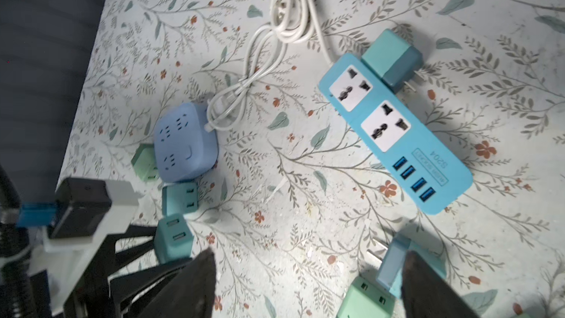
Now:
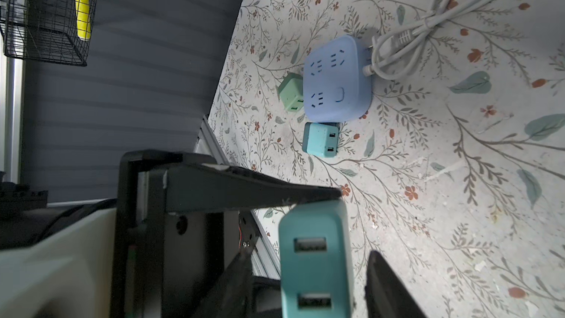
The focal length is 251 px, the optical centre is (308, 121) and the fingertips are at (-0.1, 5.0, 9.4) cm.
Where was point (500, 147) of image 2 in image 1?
[302, 160]
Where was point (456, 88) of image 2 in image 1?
[271, 126]
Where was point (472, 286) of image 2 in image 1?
[309, 271]
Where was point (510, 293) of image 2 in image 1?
[328, 262]
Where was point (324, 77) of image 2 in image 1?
[173, 140]
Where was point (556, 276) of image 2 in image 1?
[345, 235]
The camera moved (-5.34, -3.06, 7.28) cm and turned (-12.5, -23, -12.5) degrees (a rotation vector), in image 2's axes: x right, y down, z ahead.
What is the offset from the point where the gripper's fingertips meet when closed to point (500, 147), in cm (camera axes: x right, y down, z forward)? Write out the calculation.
Same point in image 1: (302, 160)
Lens distortion: small
Corrected for the turn = (302, 160) rotated by (12.5, 23, 12.5) degrees = (404, 115)
Parallax in x = 404 − 500 = -96 px
Pixels from centre = 404 − 308 = 96 px
Depth = (focal length × move right − pixels from centre × move ahead) / parallax = (251 × (-5.34) − 96 × 7.28) / (-96) = (-1340.34 − 698.88) / (-96) = -2039.22 / (-96) = 21.2 cm
Right of the camera = (x − centre x) × depth / focal length = (500 − 308) × 21.2 / 251 = 16.2 cm
Down from the camera = (y − centre y) × depth / focal length = (147 − 121) × 21.2 / 251 = 2.2 cm
From the fingertips = (right, down, depth) − fingertips = (16.2, 2.2, 21.2) − (-0.1, 5.0, 9.4) = (16.3, -2.8, 11.8) cm
If I closed now, would that point be between the fingertips? no
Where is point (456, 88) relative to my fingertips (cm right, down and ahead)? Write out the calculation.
Same point in image 1: (271, 126)
Lens distortion: small
Corrected for the turn = (271, 126) rotated by (12.5, 23, 12.5) degrees = (379, 73)
Parallax in x = 379 − 456 = -77 px
Pixels from centre = 379 − 308 = 71 px
Depth = (focal length × move right − pixels from centre × move ahead) / parallax = (251 × (-5.34) − 71 × 7.28) / (-77) = (-1340.34 − 516.88) / (-77) = -1857.22 / (-77) = 24.1 cm
Right of the camera ≈ 14.3 cm
Down from the camera ≈ -3.0 cm
From the fingertips = (right, down, depth) − fingertips = (14.3, -3.0, 24.1) − (-0.1, 5.0, 9.4) = (14.4, -8.0, 14.7) cm
If I closed now, would that point be between the fingertips? no
